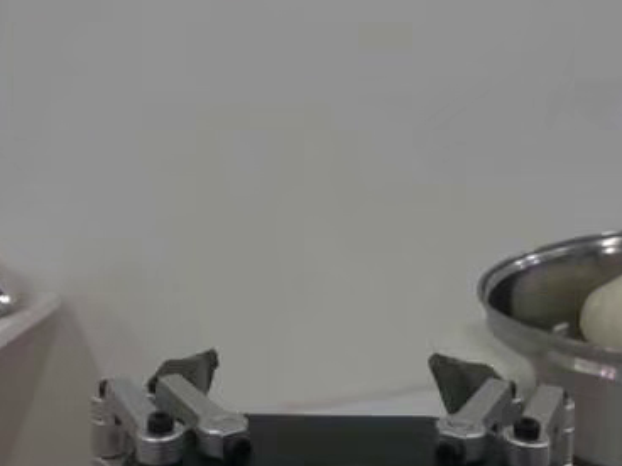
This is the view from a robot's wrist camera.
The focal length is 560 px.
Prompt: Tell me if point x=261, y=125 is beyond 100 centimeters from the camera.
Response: no

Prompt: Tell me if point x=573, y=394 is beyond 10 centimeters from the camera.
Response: yes

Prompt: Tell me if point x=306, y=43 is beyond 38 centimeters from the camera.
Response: yes

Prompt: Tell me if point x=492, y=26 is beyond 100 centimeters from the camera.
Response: no

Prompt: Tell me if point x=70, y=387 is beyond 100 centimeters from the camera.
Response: no

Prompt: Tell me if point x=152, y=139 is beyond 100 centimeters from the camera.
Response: no

